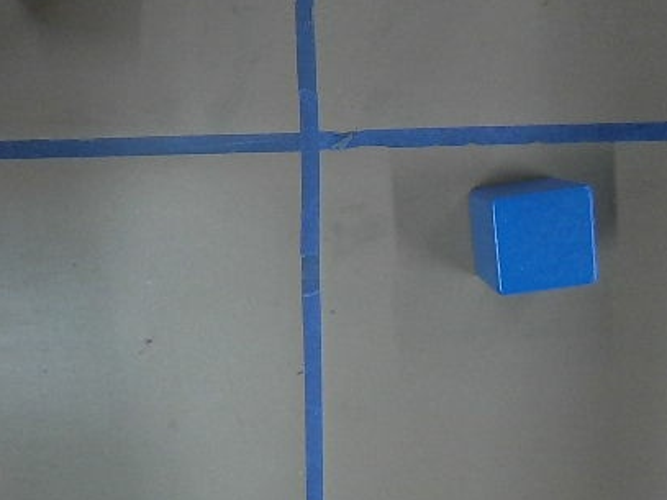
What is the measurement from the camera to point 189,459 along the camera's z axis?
1.448 ft

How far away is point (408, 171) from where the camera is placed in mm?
420

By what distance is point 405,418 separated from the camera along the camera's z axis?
444 millimetres

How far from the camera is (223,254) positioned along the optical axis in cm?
42.2

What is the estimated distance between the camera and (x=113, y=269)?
1.379 ft

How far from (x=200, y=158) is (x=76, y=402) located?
0.16 metres

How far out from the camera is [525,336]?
17.30 inches

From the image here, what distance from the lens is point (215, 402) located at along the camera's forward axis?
43.6 centimetres

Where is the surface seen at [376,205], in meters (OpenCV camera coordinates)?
(0.023, -0.024, 0.422)

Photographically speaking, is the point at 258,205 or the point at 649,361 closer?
the point at 258,205

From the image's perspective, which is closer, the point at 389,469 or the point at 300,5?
the point at 300,5

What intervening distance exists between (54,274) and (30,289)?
17mm

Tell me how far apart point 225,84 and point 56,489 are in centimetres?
25.7

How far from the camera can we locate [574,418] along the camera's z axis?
449 millimetres

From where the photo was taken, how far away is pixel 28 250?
41.6 cm

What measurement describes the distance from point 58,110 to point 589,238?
0.921 ft

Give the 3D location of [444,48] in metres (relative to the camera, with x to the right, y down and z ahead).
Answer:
(0.058, -0.105, 0.411)

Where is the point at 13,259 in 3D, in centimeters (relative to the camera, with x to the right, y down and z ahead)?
(-17.8, 0.5, 41.6)

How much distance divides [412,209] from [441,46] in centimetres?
8.6

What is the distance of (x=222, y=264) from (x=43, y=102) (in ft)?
0.42
